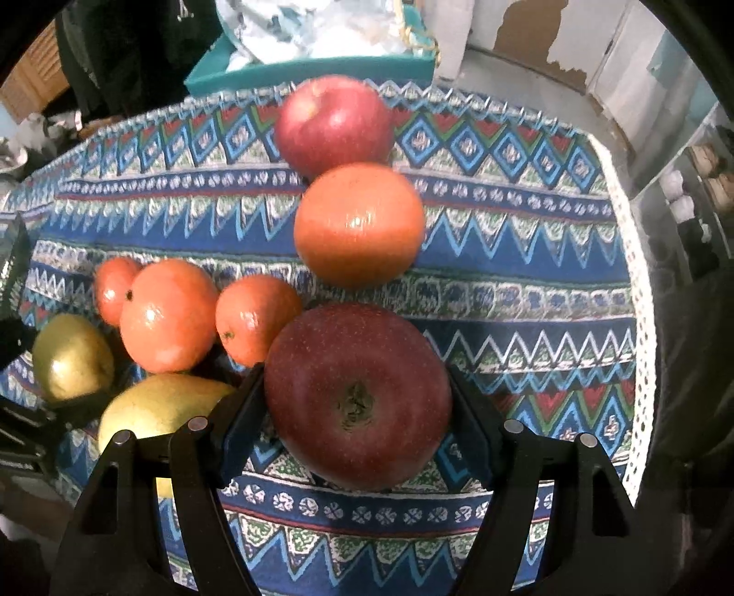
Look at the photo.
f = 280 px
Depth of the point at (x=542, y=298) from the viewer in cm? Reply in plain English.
Looks like 15.1 cm.
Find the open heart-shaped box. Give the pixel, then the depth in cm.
I don't see an open heart-shaped box.
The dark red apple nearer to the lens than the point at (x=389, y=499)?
yes
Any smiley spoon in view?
no
